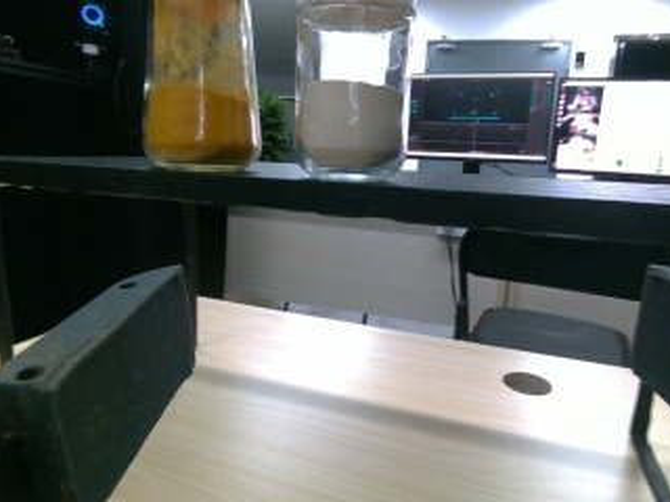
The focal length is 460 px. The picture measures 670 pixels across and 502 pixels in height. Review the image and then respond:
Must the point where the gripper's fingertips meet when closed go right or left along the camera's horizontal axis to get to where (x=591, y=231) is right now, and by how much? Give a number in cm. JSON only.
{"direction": "right", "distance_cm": 9.1}

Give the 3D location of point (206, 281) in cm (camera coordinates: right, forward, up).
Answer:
(-43.5, 159.2, -10.4)

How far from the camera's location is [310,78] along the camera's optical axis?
0.23m

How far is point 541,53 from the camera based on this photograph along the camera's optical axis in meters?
3.06

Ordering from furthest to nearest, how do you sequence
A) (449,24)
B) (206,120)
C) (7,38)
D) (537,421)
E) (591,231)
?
(449,24)
(7,38)
(537,421)
(206,120)
(591,231)

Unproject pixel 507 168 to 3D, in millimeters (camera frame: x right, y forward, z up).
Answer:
(730, 1872, 349)

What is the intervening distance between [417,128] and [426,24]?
1.97 metres

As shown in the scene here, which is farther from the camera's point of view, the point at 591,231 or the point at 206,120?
the point at 206,120

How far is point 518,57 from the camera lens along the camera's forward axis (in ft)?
10.27

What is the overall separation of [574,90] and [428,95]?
559mm

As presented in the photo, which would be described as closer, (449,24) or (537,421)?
(537,421)

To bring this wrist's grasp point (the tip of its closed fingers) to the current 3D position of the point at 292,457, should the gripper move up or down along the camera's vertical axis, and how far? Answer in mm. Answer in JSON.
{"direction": "down", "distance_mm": 157}

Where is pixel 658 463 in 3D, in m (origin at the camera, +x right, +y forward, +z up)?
(0.265, 0.351, -0.174)

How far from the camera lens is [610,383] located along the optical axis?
469 millimetres

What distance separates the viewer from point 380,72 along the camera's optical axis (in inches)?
8.57

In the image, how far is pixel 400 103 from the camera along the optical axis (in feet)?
0.73

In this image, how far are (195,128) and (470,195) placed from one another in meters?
0.17

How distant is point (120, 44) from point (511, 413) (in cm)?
167.2

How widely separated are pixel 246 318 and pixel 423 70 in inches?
128.44

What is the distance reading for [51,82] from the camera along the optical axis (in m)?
1.39

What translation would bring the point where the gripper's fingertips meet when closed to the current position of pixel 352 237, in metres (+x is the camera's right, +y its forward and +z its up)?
(0.054, 1.627, 0.058)

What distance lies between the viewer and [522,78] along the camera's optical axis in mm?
1721

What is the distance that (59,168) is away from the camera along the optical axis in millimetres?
299

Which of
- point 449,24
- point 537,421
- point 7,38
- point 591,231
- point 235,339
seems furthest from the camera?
point 449,24

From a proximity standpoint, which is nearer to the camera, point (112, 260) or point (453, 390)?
point (453, 390)

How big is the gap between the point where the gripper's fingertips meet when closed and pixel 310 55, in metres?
0.17

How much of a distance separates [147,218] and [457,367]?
1.36 metres
